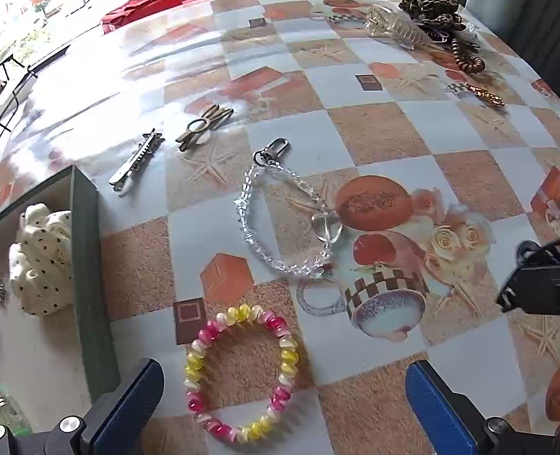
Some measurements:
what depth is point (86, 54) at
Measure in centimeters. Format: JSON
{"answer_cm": 34.2}

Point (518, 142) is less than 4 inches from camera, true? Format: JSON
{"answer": false}

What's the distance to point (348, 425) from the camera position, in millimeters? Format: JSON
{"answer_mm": 129}

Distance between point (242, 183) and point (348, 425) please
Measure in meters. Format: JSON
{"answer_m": 0.163}

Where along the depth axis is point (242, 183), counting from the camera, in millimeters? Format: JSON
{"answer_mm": 201}

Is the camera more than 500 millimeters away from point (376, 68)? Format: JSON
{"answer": false}

